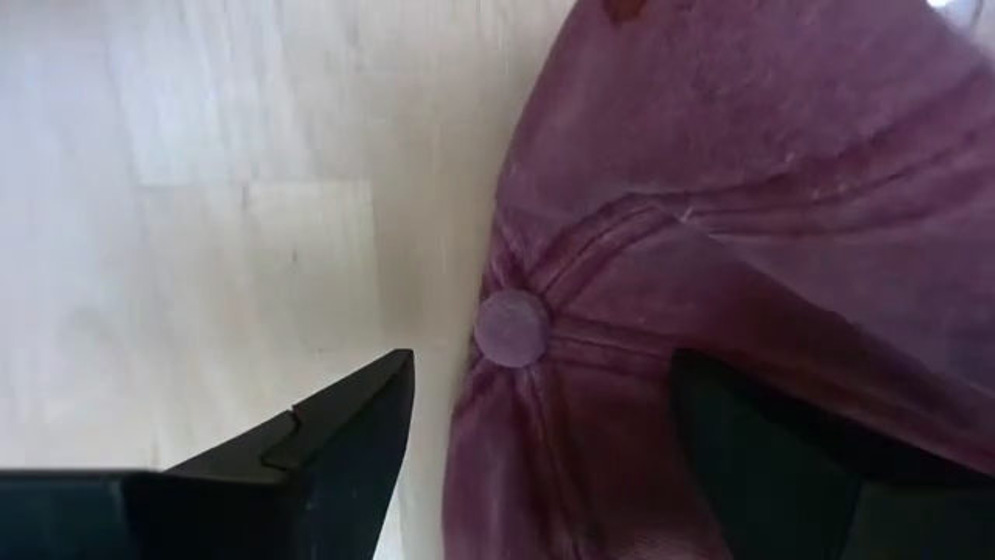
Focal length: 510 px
[request] In a mirror-image copy of this photo, is the maroon hat located at column 743, row 215 to the left or right of the top button located at column 513, row 319?
(1) left
(2) right
[reply] (1) left
[request] Scanning the image right to left, which of the maroon hat located at column 743, row 215 or the top button located at column 513, row 319 would the arm reach last?
(1) the top button
(2) the maroon hat
[reply] (1) the top button
